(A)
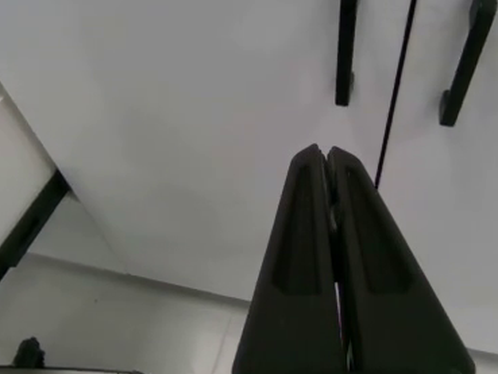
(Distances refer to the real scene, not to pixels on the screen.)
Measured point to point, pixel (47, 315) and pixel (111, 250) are 25.2 cm apart.
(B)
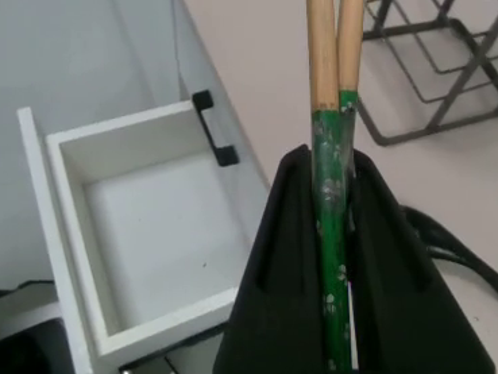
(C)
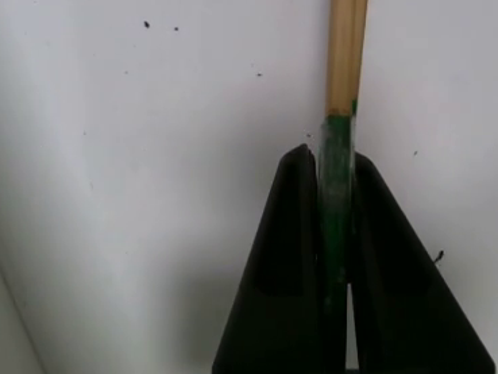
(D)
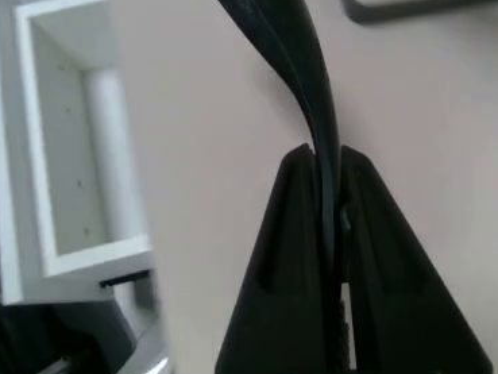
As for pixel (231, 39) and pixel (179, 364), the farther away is pixel (231, 39).
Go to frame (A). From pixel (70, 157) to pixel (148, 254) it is 22.4 cm.
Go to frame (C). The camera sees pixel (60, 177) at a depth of 15.8 cm.
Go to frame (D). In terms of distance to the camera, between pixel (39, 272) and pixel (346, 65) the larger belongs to pixel (39, 272).
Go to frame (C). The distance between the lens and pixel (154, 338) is 16.3 cm.
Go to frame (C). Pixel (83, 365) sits 16.5 cm from the camera.
